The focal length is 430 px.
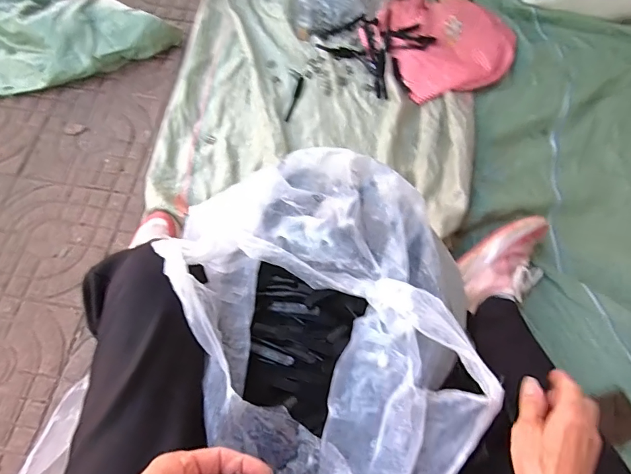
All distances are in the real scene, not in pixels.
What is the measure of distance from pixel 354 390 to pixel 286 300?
12.6 centimetres

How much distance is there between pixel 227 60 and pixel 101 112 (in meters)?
0.322

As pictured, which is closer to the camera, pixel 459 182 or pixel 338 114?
pixel 459 182

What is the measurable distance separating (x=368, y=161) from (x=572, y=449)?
32.1cm

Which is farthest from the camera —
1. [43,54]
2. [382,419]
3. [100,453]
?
[43,54]

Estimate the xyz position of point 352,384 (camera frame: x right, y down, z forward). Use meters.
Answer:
(0.038, 0.150, 0.443)

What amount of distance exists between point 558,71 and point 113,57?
1057 millimetres

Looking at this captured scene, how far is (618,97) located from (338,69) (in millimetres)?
655

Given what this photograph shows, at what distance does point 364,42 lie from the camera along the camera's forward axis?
1081 mm

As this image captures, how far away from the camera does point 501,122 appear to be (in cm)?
100.3

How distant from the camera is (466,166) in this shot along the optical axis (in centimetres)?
86.3

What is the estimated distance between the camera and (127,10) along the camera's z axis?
1.016m

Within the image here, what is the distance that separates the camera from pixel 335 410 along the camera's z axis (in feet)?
1.413

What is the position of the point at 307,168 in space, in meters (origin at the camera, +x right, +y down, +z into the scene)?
(-0.010, -0.083, 0.523)

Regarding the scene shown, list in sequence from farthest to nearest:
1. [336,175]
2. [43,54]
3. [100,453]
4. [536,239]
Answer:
[43,54] → [536,239] → [336,175] → [100,453]

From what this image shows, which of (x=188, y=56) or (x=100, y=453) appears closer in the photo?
(x=100, y=453)

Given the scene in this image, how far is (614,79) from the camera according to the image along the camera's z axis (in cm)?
101.3

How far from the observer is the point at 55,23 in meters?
1.002

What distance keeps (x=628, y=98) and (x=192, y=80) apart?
1.028m

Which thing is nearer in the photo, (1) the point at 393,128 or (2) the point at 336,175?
(2) the point at 336,175

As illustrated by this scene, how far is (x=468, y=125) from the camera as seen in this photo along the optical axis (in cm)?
91.3

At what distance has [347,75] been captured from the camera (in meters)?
1.051

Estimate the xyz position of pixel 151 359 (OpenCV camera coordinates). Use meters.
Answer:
(-0.140, 0.104, 0.368)
